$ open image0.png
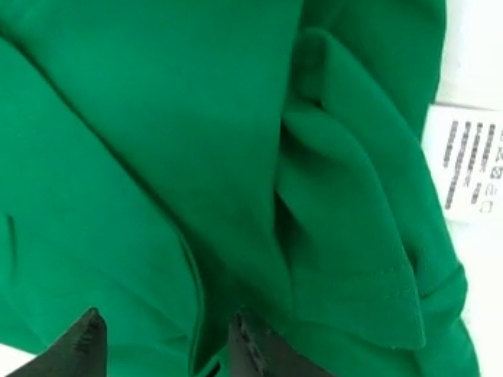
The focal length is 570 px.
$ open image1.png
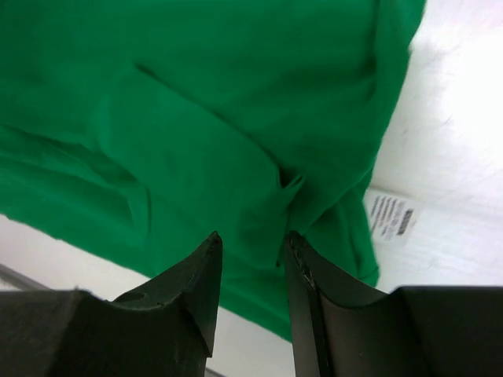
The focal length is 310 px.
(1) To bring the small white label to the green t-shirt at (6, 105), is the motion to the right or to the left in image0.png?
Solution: left
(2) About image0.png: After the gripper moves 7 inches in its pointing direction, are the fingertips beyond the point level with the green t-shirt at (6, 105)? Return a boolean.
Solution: true
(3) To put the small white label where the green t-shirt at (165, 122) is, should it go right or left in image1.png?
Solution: left
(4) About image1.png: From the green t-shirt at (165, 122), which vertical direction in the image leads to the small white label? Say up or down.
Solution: down
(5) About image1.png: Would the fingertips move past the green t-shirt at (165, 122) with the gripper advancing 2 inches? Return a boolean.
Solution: false
